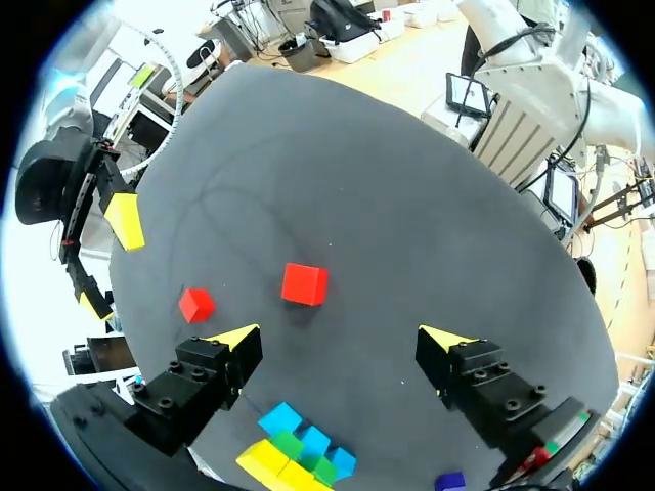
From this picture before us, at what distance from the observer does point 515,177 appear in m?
0.411

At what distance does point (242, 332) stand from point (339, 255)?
12.7 cm

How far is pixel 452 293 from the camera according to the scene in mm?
172

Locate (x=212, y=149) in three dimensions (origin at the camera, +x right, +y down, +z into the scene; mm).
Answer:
(-201, -161, 275)

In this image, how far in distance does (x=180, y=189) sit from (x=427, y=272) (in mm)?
379

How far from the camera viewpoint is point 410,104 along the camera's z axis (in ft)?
3.324

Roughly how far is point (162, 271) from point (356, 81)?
60.29 inches

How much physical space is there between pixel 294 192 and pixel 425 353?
19.7 cm

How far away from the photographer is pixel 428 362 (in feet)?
0.273

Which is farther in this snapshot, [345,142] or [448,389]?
[345,142]

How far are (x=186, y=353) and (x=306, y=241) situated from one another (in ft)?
0.530

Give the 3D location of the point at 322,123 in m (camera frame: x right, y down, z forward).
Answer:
(-0.018, -0.156, 0.231)

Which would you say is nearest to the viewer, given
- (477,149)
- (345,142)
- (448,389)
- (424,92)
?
(448,389)

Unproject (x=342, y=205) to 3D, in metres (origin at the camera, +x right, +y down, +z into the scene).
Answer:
(0.004, -0.044, 0.209)

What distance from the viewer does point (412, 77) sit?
1041 mm

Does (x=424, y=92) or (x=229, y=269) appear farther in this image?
(x=424, y=92)

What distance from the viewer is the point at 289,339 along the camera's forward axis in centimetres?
20.1

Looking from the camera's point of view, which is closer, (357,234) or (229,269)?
(357,234)

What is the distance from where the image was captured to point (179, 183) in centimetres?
28.6

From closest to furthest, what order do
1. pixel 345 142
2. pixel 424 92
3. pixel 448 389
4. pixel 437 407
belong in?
pixel 448 389 → pixel 437 407 → pixel 345 142 → pixel 424 92

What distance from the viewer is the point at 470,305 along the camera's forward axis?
16.6 centimetres

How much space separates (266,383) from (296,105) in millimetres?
354

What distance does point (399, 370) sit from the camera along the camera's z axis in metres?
0.172
